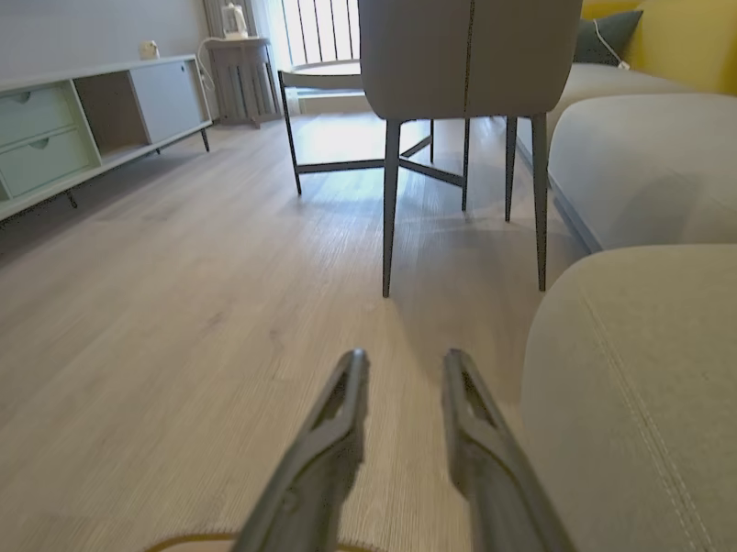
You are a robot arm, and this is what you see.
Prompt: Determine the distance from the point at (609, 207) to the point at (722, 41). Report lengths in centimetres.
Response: roughly 116.3 centimetres

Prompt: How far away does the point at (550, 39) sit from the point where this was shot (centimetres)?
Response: roughly 83.5 centimetres

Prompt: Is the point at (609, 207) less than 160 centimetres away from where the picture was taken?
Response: yep

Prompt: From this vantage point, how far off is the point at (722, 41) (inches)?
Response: roughly 61.4 inches

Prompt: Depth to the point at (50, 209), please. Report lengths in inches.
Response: roughly 83.8 inches

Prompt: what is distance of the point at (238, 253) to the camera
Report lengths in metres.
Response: roughly 1.485 metres

